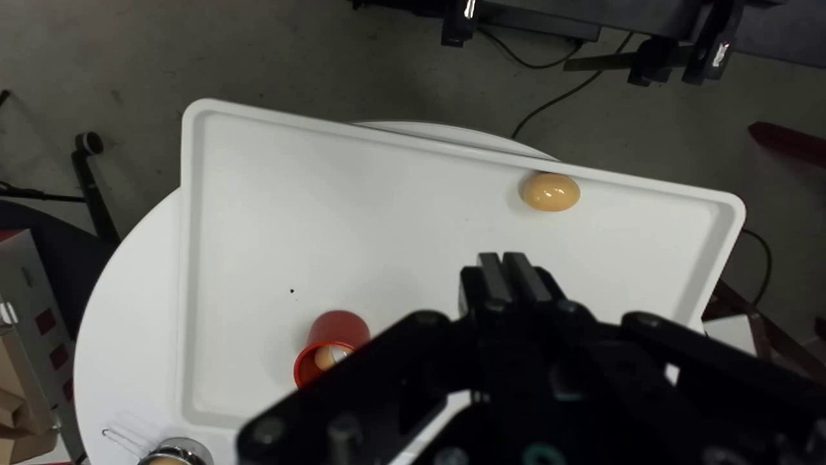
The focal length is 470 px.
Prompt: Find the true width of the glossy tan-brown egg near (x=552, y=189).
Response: Roughly 4.5 cm.

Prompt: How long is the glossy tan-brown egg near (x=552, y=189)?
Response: Roughly 6.5 cm.

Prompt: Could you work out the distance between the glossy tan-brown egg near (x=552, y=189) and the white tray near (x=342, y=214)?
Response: Roughly 25.4 cm.

